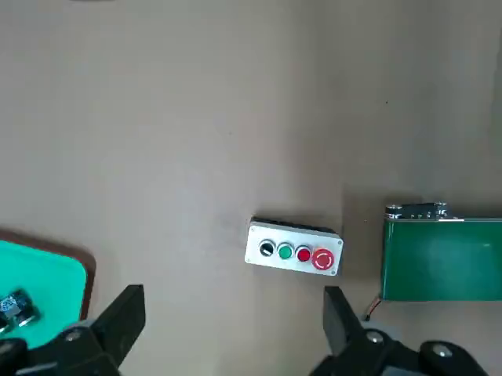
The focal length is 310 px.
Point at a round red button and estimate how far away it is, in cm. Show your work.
Position in the image: (323, 258)
Opposite edges: (315, 251), (330, 267)
Apparent size = √((330 − 315)² + (267 − 251)²) = 22 px
Actual size ≈ 3.8 cm
Distance from the camera = focal length × actual size ÷ apparent size = 310 × 3.8 ÷ 22 = 53.5 cm
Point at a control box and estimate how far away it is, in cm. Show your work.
Position in the image: (278, 244)
Opposite edges: (247, 240), (341, 253)
Apparent size = √((341 − 247)² + (253 − 240)²) = 95 px
Actual size ≈ 16.9 cm
Distance from the camera = focal length × actual size ÷ apparent size = 310 × 16.9 ÷ 95 = 55.1 cm
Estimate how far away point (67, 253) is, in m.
0.624
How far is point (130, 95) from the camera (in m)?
0.573
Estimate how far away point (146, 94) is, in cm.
57.2
